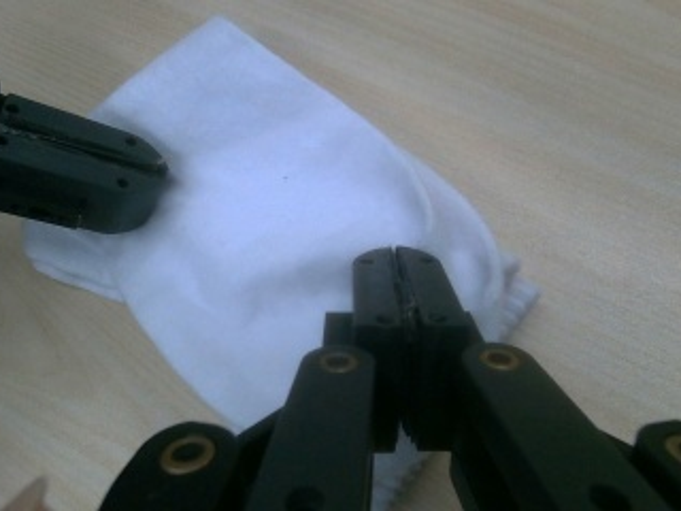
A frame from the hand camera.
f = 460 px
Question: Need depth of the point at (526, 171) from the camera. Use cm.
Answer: 12.8 centimeters

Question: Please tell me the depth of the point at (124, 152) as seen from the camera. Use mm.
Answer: 108 millimeters

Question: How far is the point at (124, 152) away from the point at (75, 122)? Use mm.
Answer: 18 millimeters

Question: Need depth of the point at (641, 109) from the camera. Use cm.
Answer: 12.4 centimeters

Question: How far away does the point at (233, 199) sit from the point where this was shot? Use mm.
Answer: 115 millimeters

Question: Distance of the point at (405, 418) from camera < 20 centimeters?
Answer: yes

